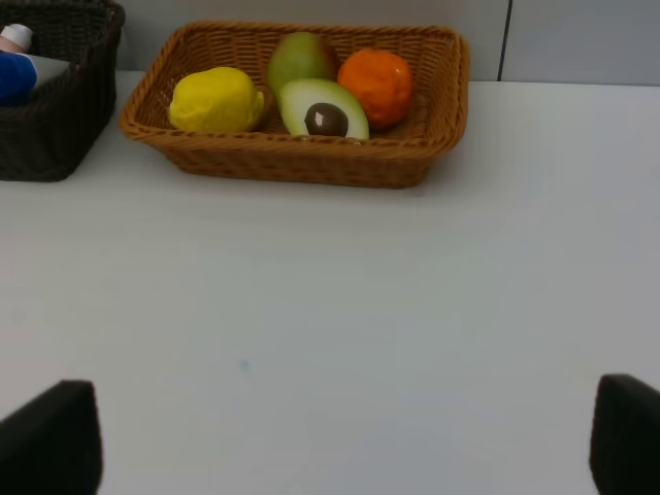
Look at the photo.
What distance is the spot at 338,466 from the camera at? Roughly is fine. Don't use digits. thirty-nine centimetres
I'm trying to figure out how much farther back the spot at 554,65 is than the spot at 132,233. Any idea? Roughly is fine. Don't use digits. nine centimetres
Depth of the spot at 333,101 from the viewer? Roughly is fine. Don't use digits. fifty-four centimetres
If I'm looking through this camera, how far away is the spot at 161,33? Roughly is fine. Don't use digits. sixty-eight centimetres
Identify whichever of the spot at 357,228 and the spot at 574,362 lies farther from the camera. the spot at 357,228
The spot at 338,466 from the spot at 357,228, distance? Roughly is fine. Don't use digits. twenty-one centimetres
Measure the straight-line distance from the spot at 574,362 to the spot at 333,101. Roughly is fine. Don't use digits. twenty-eight centimetres
